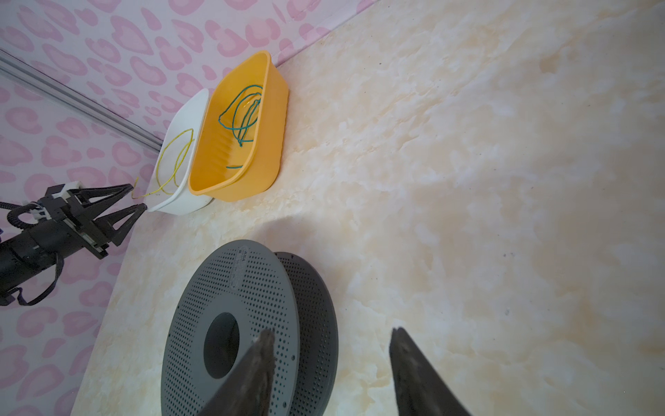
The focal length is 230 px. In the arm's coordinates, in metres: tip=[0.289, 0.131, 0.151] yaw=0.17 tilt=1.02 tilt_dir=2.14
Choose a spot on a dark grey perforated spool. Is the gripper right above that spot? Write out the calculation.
Dark grey perforated spool: at (317, 366)
Where the gripper would land: (416, 332)
Gap right in the image ~ -0.100 m
Gap up in the image ~ -0.028 m
Image right, in the arm's axes = (cos(yaw), sin(yaw)) = (cos(0.17), sin(0.17)) = (0.986, 0.169)
Image up, in the arm's axes = (-sin(yaw), cos(yaw)) = (-0.169, 0.986)
Move = gap right * image right + gap up * image up = -0.100 * (0.986, 0.169) + (-0.028) * (-0.169, 0.986) = (-0.094, -0.045) m
Target = tip + move = (0.289, 0.131) + (-0.094, -0.045) = (0.195, 0.086) m
Distance to move = sqrt((-0.094)**2 + (-0.045)**2) = 0.104 m
Lined up (within 0.02 m)? 0.104 >= 0.02, so no
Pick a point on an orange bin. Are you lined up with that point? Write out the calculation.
Orange bin: at (250, 181)
Where the gripper would land: (416, 332)
Gap right in the image ~ -0.196 m
Gap up in the image ~ 0.186 m
Image right, in the arm's axes = (cos(yaw), sin(yaw)) = (cos(0.17), sin(0.17)) = (0.986, 0.169)
Image up, in the arm's axes = (-sin(yaw), cos(yaw)) = (-0.169, 0.986)
Move = gap right * image right + gap up * image up = -0.196 * (0.986, 0.169) + 0.186 * (-0.169, 0.986) = (-0.225, 0.150) m
Target = tip + move = (0.289, 0.131) + (-0.225, 0.150) = (0.064, 0.281) m
Distance to move = sqrt((-0.225)**2 + 0.150**2) = 0.270 m
Lined up (within 0.02 m)? 0.270 >= 0.02, so no
